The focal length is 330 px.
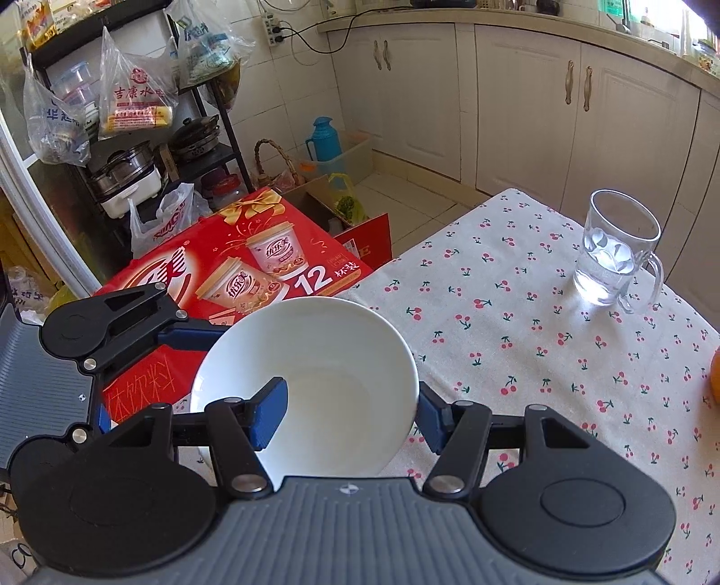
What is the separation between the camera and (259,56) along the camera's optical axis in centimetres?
115.7

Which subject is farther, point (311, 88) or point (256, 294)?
point (311, 88)

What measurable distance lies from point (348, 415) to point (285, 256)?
1.034ft

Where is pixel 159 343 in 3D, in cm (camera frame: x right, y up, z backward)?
(-10.3, -1.9, -16.2)

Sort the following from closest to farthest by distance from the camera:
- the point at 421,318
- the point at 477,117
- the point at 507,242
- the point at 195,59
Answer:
the point at 421,318 → the point at 507,242 → the point at 195,59 → the point at 477,117

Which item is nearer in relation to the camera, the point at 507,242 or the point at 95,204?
the point at 507,242

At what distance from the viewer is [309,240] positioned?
44.8cm

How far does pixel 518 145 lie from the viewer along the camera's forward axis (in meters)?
0.94

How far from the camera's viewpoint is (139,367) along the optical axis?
352 mm

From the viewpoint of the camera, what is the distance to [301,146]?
5.045 ft

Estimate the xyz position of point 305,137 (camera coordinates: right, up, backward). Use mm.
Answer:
(-218, 876, -1546)

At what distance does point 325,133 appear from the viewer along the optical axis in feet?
4.53

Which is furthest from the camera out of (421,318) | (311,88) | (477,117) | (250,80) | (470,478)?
(311,88)

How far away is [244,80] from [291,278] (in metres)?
1.34

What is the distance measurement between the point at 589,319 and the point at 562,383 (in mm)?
84

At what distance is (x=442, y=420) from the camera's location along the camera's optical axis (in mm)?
103

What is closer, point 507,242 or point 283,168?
point 507,242

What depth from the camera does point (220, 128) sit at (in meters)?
1.18

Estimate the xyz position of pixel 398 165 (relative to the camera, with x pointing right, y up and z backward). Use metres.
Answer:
(0.242, 0.699, -1.515)

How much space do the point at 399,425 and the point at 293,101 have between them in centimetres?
168.5

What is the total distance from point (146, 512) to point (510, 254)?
14.85 inches

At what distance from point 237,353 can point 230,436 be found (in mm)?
90

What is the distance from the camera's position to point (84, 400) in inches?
4.42
